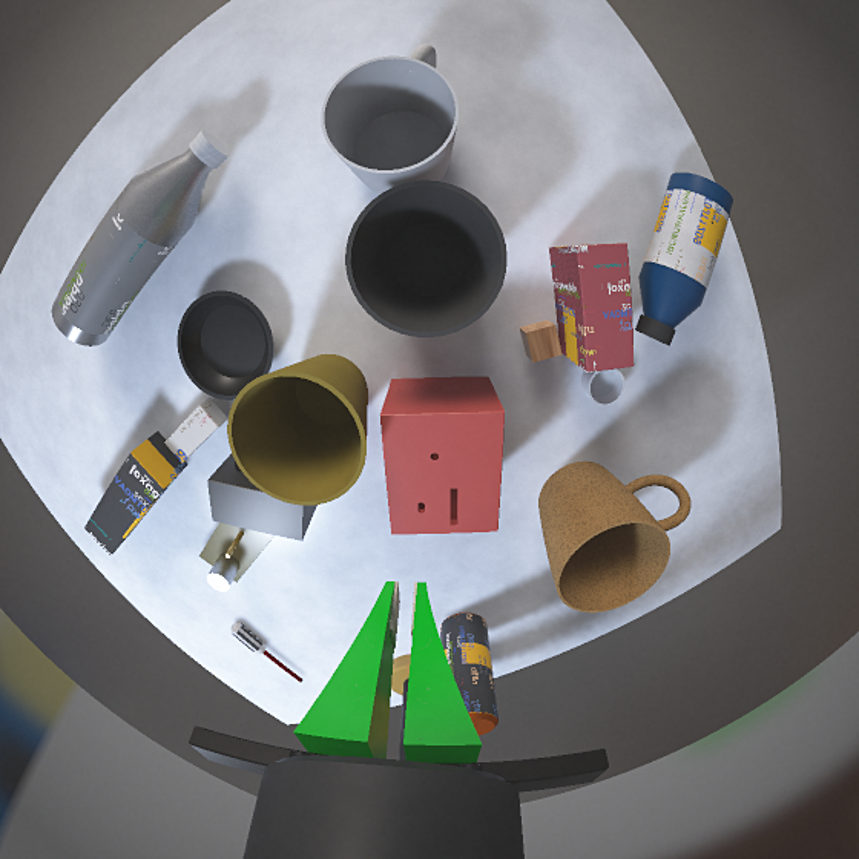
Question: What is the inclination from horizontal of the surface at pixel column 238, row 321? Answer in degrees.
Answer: 0

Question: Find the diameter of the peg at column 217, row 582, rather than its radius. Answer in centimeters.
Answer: 2.6

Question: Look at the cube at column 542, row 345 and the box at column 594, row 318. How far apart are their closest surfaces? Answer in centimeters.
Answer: 0.4

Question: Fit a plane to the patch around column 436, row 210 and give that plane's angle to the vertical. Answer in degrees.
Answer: 9

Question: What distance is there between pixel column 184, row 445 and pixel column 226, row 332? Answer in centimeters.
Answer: 11.0

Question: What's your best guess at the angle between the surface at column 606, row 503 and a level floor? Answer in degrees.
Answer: 87

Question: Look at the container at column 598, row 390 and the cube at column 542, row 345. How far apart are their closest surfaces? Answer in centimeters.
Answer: 3.3

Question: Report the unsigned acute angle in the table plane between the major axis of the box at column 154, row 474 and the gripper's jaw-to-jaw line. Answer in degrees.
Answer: 38

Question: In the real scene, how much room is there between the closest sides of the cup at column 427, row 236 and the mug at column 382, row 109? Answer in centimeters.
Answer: 0.5

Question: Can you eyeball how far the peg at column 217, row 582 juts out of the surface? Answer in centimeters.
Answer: 3.2

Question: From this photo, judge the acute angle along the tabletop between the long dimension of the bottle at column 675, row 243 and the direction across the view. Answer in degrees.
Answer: 73

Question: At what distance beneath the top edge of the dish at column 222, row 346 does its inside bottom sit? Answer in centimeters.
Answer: 1.7

